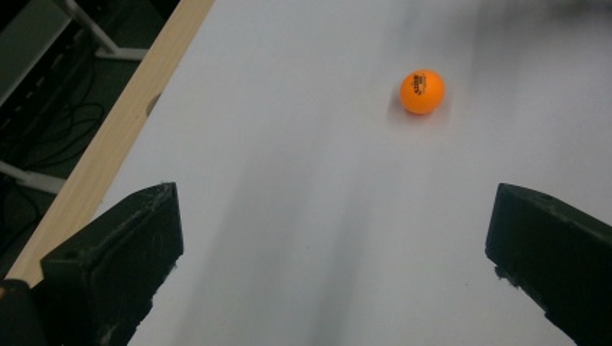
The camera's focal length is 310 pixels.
**Question:** Am I right that the orange table tennis ball is wider than 0.02 m? Answer yes or no.
**Answer:** Yes

**Question:** i need the depth for the orange table tennis ball
(Unit: meters)
**Answer:** 0.279

